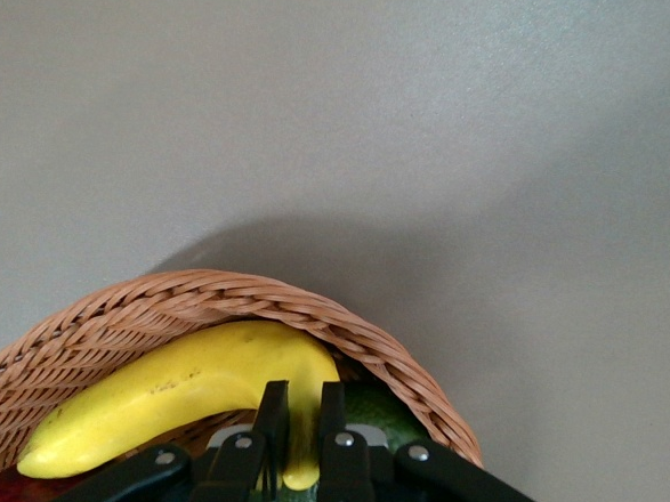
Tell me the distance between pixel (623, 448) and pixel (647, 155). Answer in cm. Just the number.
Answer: 15.6
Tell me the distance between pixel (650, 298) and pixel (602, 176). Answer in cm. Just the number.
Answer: 6.8
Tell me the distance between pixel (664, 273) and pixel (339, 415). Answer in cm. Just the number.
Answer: 19.1
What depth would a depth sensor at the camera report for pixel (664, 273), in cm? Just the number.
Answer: 22.1
